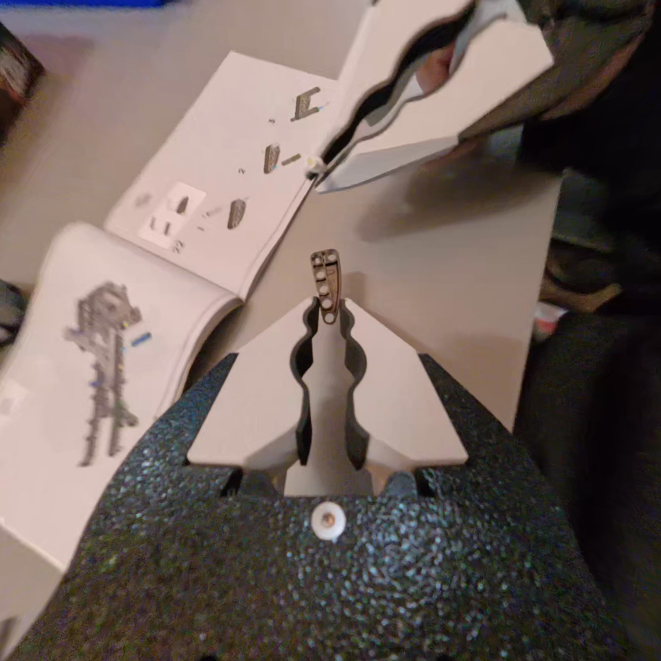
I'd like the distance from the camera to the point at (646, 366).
160 mm
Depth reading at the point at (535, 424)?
190 mm
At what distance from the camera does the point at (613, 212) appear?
214 mm
